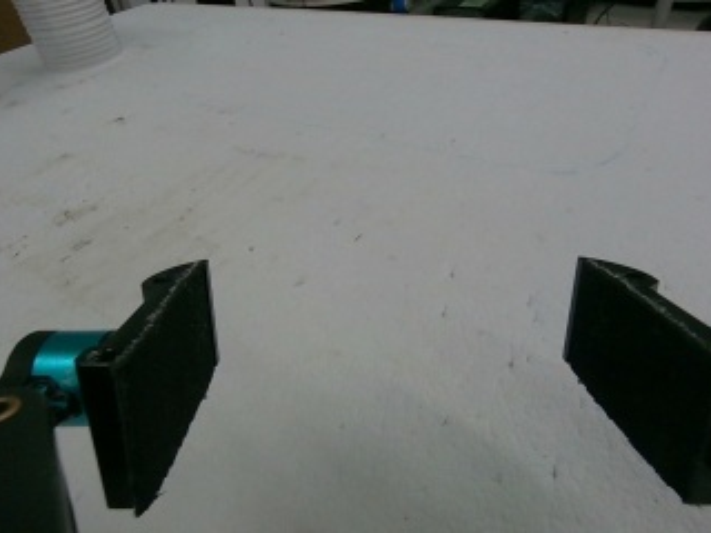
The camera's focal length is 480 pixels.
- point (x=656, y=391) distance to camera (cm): 7.8
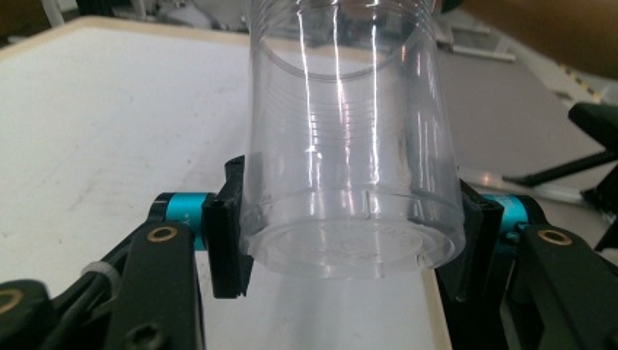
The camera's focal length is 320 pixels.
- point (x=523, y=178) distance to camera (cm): 117.2
